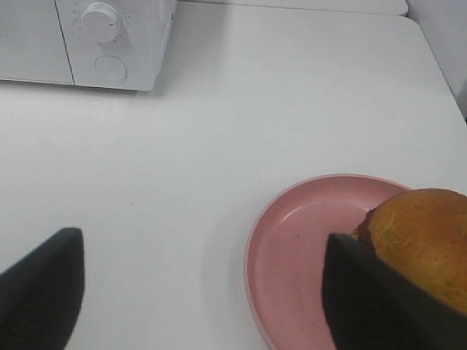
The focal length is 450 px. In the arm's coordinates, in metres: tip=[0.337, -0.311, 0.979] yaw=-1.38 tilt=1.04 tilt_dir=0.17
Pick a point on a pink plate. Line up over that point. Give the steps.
Pink plate: pixel (307, 260)
Where the gripper would land: below the image
Error right in the image ≈ 0.101 m
Error up in the image ≈ 0.111 m
Image right, in the arm's axes = (cos(yaw), sin(yaw)) = (cos(-1.38), sin(-1.38)) = (0.190, -0.982)
Image up, in the arm's axes = (-sin(yaw), cos(yaw)) = (0.982, 0.190)
Move = error right × image right + error up × image up = 0.101 × (0.190, -0.982) + 0.111 × (0.982, 0.190) = (0.128, -0.078) m
Goal = tip + move = (0.337, -0.311) + (0.128, -0.078) = (0.465, -0.389) m
Length of the move = √(0.128² + (-0.078)²) = 0.150 m
Lined up already (within 0.02 m)? 0.150 ≥ 0.02, so no
